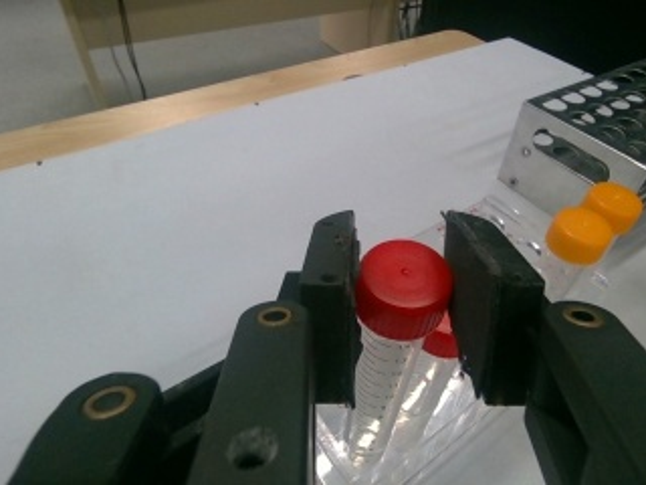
Query: pixel [41, 257] vs pixel [3, 33], which is further away
Result: Pixel [3, 33]
Query: How far from the camera would you say pixel [354, 174] is?
Result: ~1.2 ft
Query: Which lies at the greater depth: pixel [473, 158] or pixel [154, 49]?
Result: Pixel [154, 49]
Query: Depth estimate for pixel [17, 39], please.
Result: ~7.4 ft
Query: What distance separates pixel [166, 65] from the camera?
Result: ~6.9 ft
